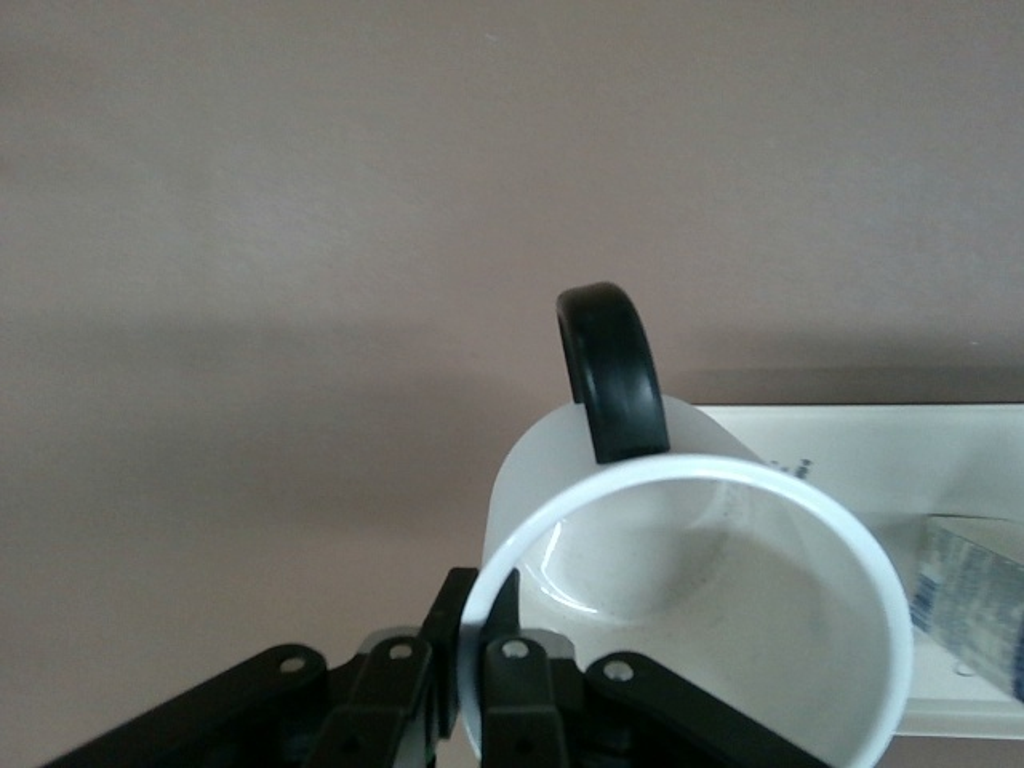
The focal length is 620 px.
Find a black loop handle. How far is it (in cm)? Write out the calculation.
Location: (613, 376)
Opposite edges: (592, 285), (630, 456)
Apparent span = √((630 − 592)² + (456 − 285)²) = 175 px
Actual span ≈ 3.9 cm
Distance from the camera = focal length × actual span / apparent span = 620 × 3.9 / 175 = 13.8 cm
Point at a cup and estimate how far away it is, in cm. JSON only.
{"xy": [656, 543], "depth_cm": 20.6}
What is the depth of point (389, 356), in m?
0.400
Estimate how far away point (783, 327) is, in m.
0.377
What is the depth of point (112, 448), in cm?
42.7
